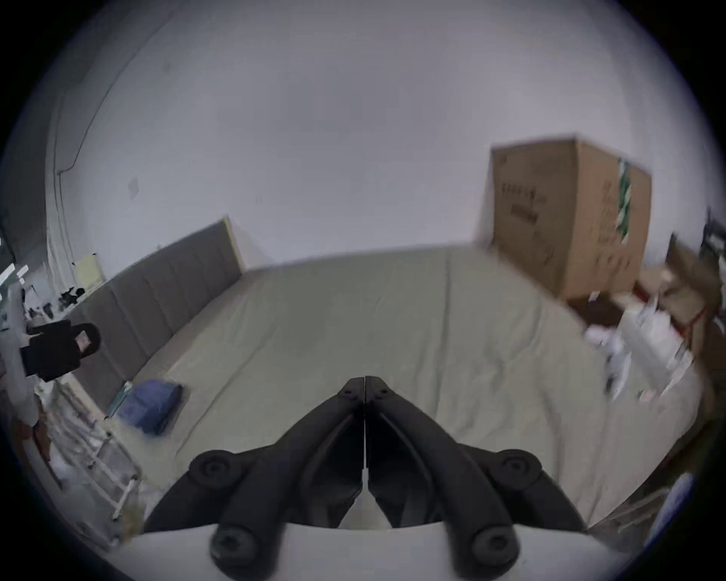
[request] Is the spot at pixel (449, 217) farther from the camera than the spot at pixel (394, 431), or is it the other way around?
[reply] the spot at pixel (449, 217)
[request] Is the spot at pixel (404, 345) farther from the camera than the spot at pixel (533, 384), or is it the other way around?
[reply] the spot at pixel (404, 345)
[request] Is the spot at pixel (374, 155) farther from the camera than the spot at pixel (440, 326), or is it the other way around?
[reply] the spot at pixel (374, 155)
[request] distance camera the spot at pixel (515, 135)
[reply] roughly 711 millimetres
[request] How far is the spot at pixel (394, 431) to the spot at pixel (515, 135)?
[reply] roughly 1286 millimetres
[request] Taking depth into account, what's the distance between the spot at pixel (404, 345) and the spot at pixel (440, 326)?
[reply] roughly 110 millimetres
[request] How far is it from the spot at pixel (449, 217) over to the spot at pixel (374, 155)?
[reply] roughly 479 millimetres
